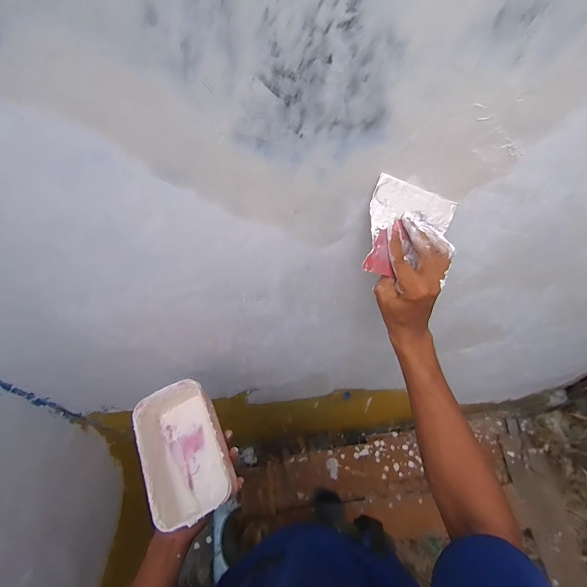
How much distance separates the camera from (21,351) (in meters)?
0.646

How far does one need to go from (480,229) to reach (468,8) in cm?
28.7

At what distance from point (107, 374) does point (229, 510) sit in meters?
0.843

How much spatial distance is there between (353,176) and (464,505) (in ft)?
1.209

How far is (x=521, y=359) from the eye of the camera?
3.280 feet

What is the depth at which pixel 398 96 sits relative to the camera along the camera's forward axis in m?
0.301

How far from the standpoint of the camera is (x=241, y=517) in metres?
1.325

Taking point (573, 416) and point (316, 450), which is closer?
point (316, 450)

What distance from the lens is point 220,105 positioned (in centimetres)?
28.7

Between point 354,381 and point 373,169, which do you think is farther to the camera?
point 354,381

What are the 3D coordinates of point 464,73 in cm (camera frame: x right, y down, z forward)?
(14.7, -19.0, 29.2)

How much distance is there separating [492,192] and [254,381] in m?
0.637

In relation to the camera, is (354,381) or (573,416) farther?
(573,416)

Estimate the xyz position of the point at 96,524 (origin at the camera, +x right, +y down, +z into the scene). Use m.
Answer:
(-0.543, 0.637, 0.933)

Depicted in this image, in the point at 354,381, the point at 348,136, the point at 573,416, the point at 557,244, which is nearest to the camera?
the point at 348,136

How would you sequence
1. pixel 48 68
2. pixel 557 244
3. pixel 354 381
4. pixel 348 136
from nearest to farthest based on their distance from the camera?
pixel 48 68
pixel 348 136
pixel 557 244
pixel 354 381

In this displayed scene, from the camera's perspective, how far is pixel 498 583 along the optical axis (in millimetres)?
290

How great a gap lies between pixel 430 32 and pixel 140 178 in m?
0.278

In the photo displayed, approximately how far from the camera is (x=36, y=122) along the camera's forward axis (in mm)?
276

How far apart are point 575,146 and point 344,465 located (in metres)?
1.369

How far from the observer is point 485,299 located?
0.646 meters

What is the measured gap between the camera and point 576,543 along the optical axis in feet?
4.364

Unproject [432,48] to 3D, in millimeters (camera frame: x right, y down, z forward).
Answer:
(112, -198, 272)
